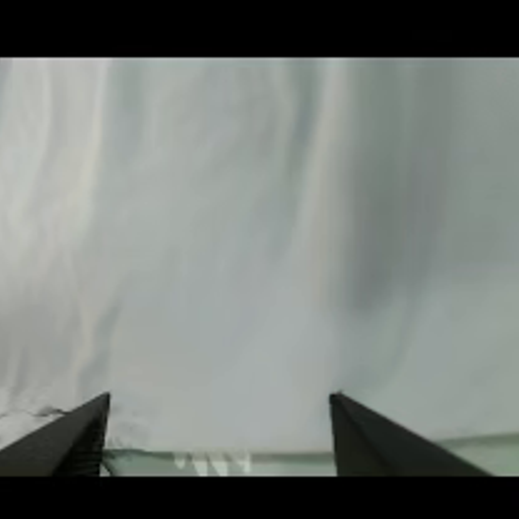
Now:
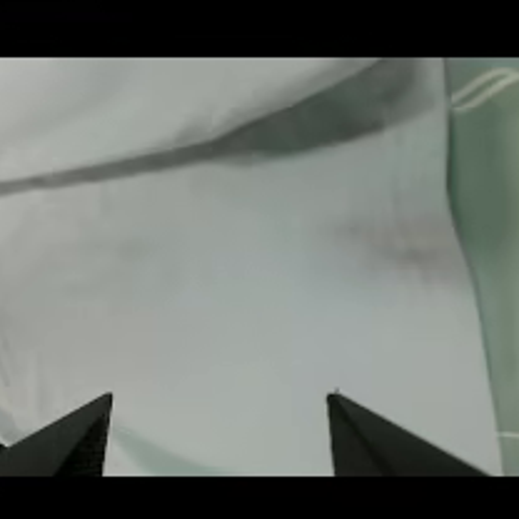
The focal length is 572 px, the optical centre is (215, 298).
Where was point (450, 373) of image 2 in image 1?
out of view
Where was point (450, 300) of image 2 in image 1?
out of view
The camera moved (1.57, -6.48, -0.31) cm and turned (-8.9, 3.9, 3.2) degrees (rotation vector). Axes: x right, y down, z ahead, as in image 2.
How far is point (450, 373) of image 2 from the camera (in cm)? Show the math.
In image 1: out of view, so can't triangulate
Depth ≈ 20.9 cm
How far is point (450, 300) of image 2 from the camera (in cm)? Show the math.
In image 1: out of view, so can't triangulate
Depth ≈ 20.0 cm
